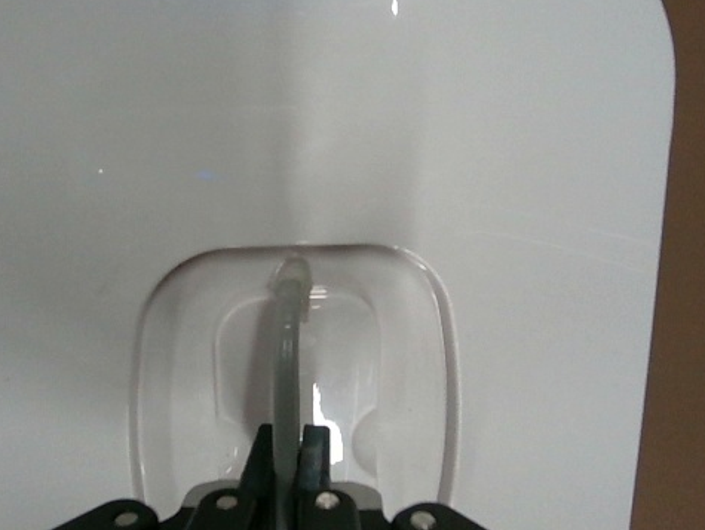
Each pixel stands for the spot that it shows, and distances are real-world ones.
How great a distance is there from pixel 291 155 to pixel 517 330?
0.101m

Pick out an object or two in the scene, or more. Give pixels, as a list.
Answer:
- clear handle (285, 348)

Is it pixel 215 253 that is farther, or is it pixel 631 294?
pixel 631 294

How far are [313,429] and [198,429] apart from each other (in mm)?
56

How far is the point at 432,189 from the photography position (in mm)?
190

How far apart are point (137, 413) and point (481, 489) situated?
0.129 m

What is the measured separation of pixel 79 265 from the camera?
181 millimetres

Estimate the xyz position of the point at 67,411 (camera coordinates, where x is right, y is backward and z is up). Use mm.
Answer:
(-95, -187, -49)

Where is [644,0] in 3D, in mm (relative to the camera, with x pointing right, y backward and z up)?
(105, -210, 95)

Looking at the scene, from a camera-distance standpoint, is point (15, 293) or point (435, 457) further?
point (435, 457)

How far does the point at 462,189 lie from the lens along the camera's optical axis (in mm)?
192

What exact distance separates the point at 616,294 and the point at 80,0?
0.707 ft

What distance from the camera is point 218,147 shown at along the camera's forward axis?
0.574 ft

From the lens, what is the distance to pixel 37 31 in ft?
0.594

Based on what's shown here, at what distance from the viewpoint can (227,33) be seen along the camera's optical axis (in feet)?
0.577

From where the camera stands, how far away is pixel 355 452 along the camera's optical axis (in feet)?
0.672

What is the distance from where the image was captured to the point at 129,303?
0.605 feet
